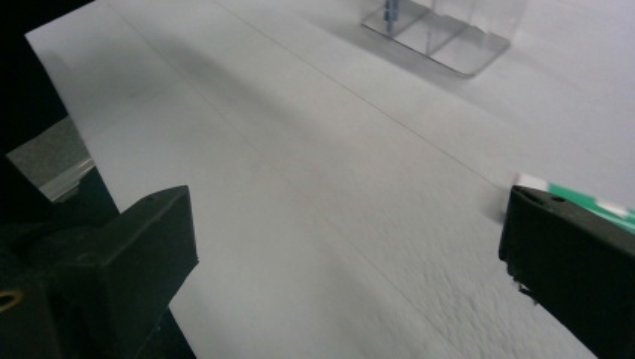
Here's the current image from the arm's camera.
Is pixel 614,189 more remote from the camera than the organizer @ 450,35? Yes or no?
=> No
Which has more distance from the camera: pixel 68,234 or the tube @ 599,204?
=> pixel 68,234
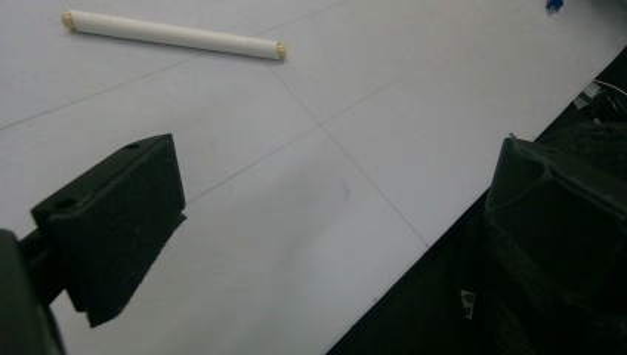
Which has more distance from the camera: the white stick @ 175,34 or pixel 99,280?
=> white stick @ 175,34
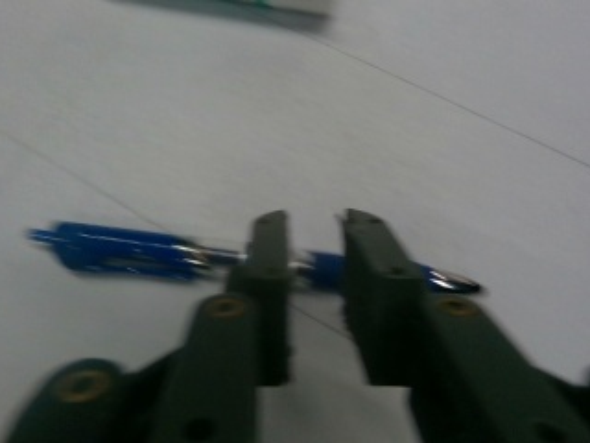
Which has more distance from the camera: the blue pen @ 120,251 or pixel 96,61?
=> pixel 96,61
